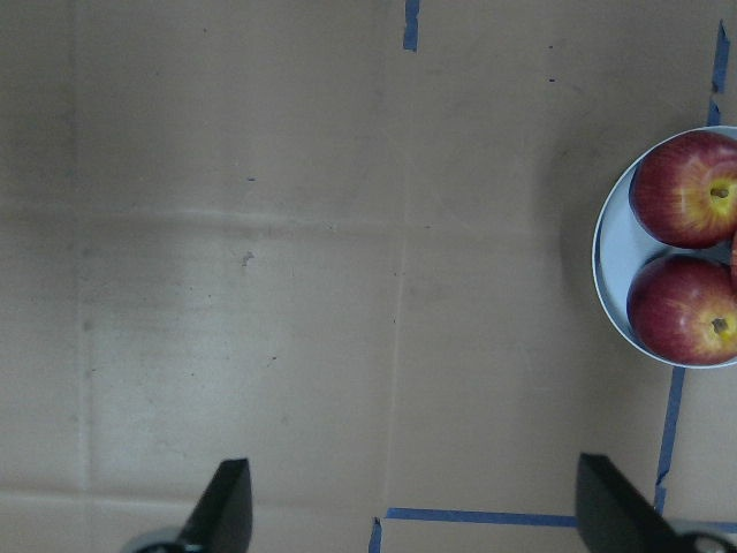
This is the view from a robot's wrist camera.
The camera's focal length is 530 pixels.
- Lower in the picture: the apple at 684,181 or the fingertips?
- the fingertips
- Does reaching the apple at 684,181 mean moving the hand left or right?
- right
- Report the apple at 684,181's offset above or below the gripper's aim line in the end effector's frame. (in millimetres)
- up 102 millimetres
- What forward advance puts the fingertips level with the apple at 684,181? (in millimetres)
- ~190 millimetres
